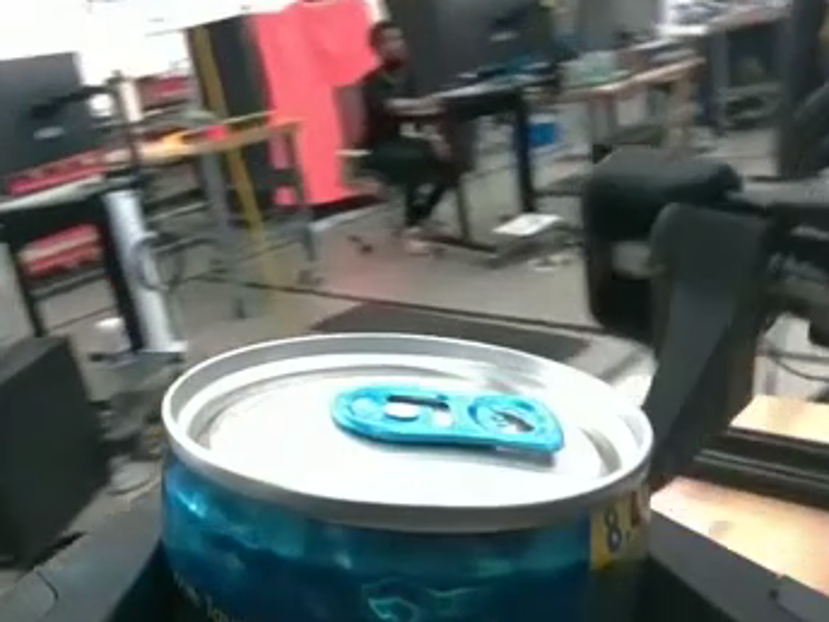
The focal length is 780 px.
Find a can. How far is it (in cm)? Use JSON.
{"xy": [406, 565], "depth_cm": 6.6}
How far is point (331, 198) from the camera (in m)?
5.358
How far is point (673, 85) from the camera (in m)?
4.725
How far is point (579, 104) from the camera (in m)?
4.867
